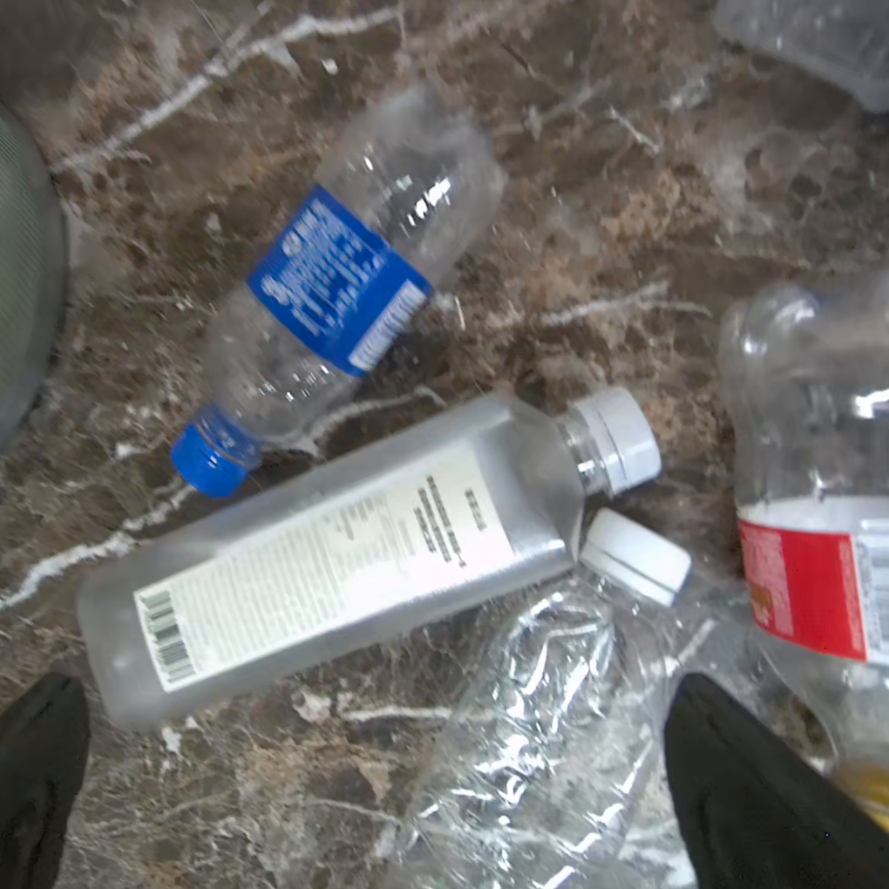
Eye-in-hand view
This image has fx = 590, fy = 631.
How far should the hand move laterally to line up with the frosted square bottle at pixel (331, 562), in centimetres? Round it. Use a full sentence. Don't guess: give none if it isn't shown. -> To be in line with the frosted square bottle at pixel (331, 562), the fingertips should slide 1 centimeter left.
Check whether the camera can see a red-label bottle. Write 1 for yes and 0 for no. -> 1
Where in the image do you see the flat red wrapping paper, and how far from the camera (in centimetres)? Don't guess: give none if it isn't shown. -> none
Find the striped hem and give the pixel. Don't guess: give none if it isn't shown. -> none
Where in the image can you see a small blue-label bottle? Don't guess: give none if it isn't shown. -> (340, 281)
